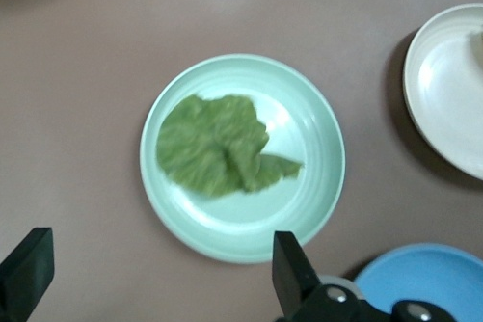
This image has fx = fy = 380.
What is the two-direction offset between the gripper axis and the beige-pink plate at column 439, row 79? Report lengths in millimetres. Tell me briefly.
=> It's 288mm to the right and 71mm up.
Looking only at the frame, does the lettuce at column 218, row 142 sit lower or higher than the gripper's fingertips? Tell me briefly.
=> The lettuce at column 218, row 142 is higher in the frame.
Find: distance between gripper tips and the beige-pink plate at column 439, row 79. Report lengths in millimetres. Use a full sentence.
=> The separation between the fingertips and the beige-pink plate at column 439, row 79 measures 390mm.
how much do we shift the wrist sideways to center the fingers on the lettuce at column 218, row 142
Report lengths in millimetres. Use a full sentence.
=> The TCP must translate sideways to align with the lettuce at column 218, row 142, by 40mm to the right.
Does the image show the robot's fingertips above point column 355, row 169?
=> No.
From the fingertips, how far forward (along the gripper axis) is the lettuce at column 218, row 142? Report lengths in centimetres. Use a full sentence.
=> Projected onto the approach axis, the distance from the fingertips to the lettuce at column 218, row 142 comes to 20.0cm.
